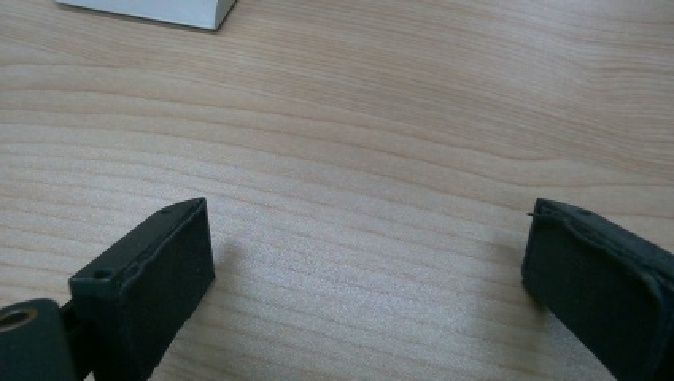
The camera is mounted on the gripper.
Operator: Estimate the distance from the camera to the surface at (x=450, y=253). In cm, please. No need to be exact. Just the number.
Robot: 10
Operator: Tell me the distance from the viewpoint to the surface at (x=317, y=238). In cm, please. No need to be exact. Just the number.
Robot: 10
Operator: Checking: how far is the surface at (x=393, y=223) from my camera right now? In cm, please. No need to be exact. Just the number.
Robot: 11
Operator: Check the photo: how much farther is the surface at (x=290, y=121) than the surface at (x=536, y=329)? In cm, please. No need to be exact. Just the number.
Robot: 3
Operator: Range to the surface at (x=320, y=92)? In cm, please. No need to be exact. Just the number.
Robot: 13
